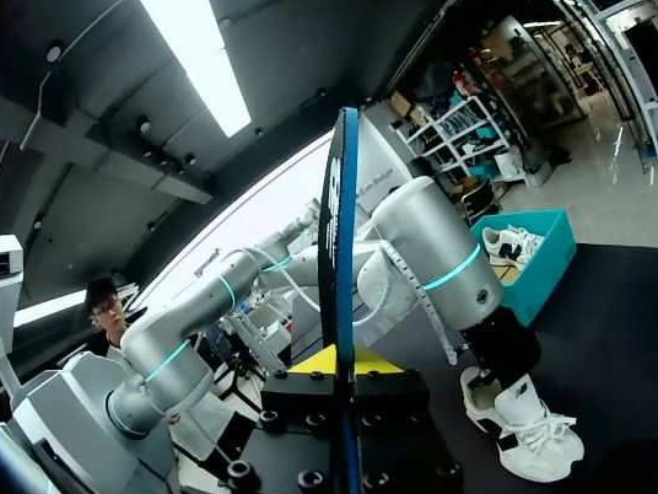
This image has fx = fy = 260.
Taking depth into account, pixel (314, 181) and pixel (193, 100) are 10 feet apart.
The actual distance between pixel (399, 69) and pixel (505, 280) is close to 15 feet.
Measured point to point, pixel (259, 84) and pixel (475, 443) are 14 feet apart.
